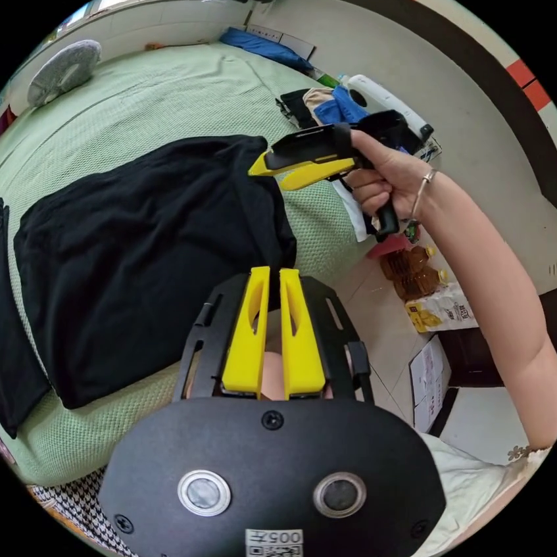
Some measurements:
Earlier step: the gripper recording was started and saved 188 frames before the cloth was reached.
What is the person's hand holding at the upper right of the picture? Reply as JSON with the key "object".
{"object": "black hand-held gripper with yellow jaws"}

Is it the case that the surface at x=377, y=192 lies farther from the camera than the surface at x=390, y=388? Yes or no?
no

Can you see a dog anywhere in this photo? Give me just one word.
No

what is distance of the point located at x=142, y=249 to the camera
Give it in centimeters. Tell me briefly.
Depth: 25.0 centimeters.

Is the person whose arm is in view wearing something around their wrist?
Yes, there is a bracelet around their wrist.

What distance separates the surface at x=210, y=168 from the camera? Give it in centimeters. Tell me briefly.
I'd estimate 31.5 centimeters.

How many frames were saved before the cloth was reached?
The recording saved 188 frames before the cloth was reached.

